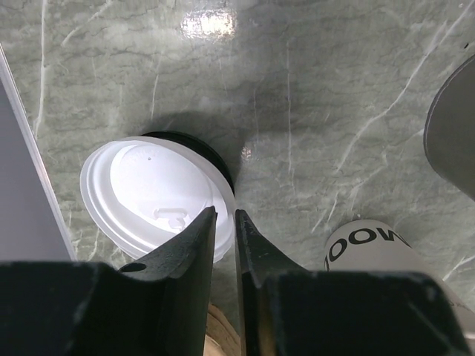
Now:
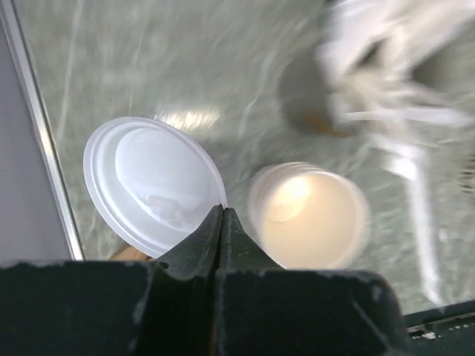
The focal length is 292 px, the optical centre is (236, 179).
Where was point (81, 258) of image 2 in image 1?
hidden
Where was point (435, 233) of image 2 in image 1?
out of view
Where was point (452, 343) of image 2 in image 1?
out of view
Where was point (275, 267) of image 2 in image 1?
on the gripper
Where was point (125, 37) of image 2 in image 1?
out of view
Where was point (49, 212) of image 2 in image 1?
[38, 219]
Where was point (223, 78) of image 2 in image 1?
[334, 64]
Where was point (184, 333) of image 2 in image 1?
on the gripper
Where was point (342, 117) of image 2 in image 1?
out of view
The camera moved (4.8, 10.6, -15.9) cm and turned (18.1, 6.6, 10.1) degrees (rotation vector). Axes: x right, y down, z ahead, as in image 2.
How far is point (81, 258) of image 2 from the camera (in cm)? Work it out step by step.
Same point in image 1: hidden, so can't triangulate
Depth ≈ 37.8 cm
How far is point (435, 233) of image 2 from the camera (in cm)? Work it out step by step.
Same point in image 1: out of view, so can't triangulate
Depth ≈ 42.5 cm
